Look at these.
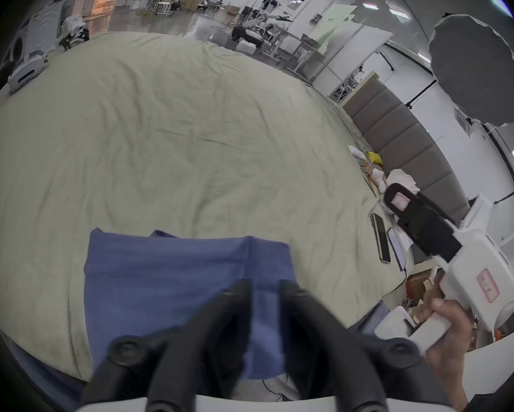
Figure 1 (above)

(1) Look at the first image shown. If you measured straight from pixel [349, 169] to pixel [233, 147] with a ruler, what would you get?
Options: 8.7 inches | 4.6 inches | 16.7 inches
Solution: 16.7 inches
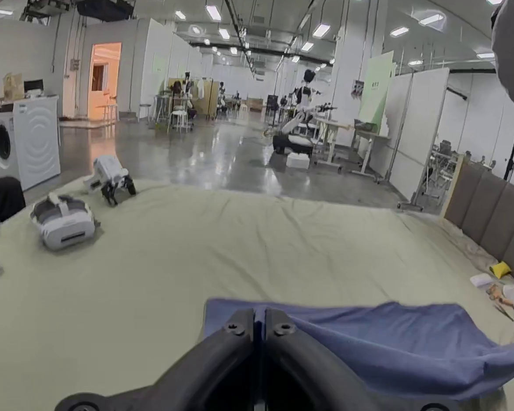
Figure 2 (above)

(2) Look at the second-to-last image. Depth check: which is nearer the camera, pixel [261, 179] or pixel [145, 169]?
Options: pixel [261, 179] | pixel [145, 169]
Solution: pixel [145, 169]
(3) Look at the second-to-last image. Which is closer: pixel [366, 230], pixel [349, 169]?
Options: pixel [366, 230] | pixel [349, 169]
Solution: pixel [366, 230]
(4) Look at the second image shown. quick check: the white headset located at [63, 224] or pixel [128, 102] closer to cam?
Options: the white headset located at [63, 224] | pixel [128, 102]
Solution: the white headset located at [63, 224]
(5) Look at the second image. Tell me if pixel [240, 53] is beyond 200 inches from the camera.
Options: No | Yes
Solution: Yes
